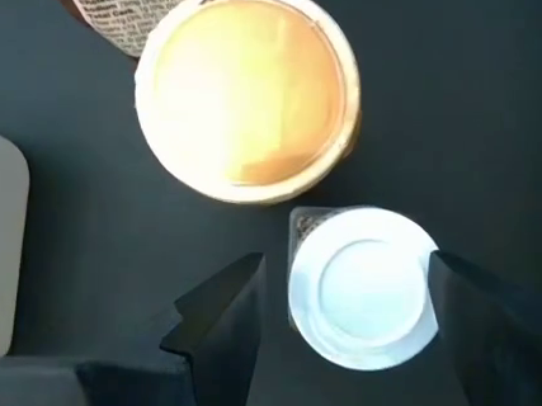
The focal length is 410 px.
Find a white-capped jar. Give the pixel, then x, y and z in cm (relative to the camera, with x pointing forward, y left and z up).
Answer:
(363,287), at (11.0, -2.5, -2.3)

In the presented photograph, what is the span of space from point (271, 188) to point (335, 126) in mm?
24

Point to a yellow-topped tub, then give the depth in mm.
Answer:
(248, 89), 110 mm

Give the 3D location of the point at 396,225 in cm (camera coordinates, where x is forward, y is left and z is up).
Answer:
(10.9, -3.4, -0.6)

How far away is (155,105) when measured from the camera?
111 millimetres

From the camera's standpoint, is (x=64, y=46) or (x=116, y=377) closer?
(x=116, y=377)

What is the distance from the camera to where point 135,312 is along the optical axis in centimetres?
22.4

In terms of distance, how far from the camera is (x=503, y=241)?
0.726 feet

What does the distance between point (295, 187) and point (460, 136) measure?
0.499 feet

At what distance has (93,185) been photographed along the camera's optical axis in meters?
0.22

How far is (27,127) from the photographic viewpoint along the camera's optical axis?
0.22m

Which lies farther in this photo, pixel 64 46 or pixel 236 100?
pixel 64 46

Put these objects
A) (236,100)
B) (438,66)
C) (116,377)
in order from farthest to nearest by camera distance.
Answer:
1. (438,66)
2. (236,100)
3. (116,377)

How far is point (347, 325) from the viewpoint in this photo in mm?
110

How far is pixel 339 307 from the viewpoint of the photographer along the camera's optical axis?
0.362 ft

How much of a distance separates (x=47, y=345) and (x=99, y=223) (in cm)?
6.9

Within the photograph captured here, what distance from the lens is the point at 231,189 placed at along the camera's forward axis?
0.11 meters

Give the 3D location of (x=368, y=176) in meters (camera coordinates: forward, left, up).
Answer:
(0.222, -0.054, 0.014)

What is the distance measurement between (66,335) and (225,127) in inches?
6.80
